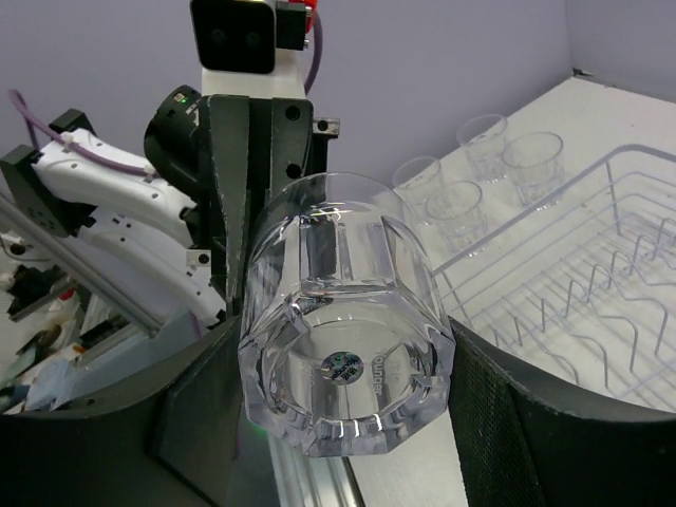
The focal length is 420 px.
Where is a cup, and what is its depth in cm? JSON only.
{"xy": [533, 176], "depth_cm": 60.4}
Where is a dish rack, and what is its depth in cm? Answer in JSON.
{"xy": [568, 287], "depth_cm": 51.8}
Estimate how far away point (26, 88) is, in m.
0.569
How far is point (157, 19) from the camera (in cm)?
57.8
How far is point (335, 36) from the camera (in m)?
0.695
